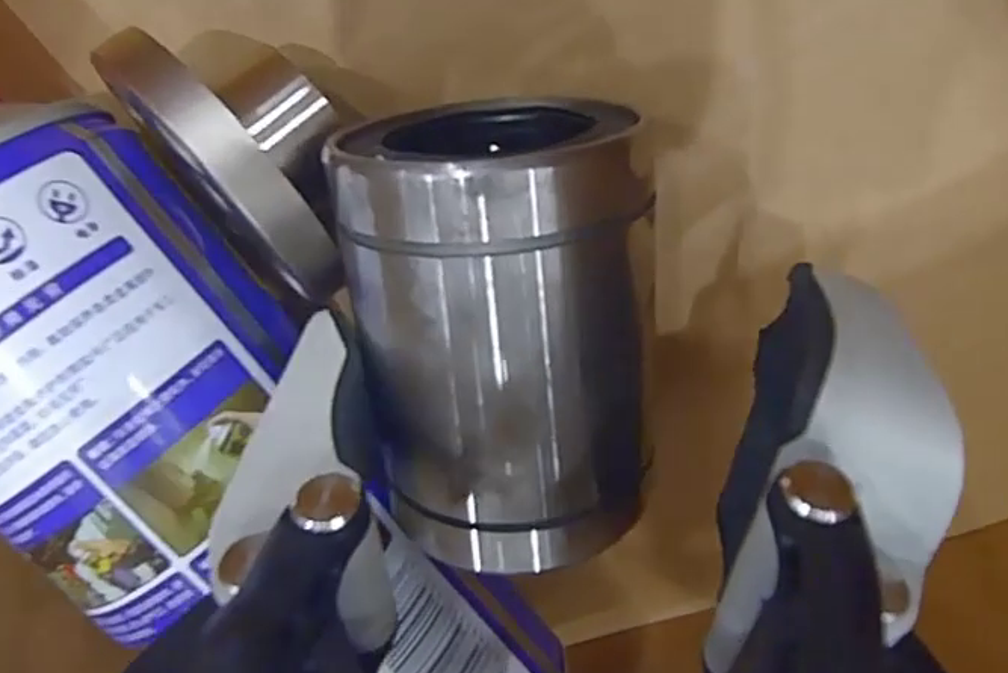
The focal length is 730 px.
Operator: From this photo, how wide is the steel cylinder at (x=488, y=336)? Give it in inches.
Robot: About 1.6 in, judging by the image.
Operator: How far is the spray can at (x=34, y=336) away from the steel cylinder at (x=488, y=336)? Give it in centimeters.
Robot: Looks like 6.9 cm.
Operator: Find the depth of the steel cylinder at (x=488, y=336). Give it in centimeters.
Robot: Approximately 9.6 cm.
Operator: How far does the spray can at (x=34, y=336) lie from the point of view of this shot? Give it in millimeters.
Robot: The camera is 106 mm from the spray can at (x=34, y=336).
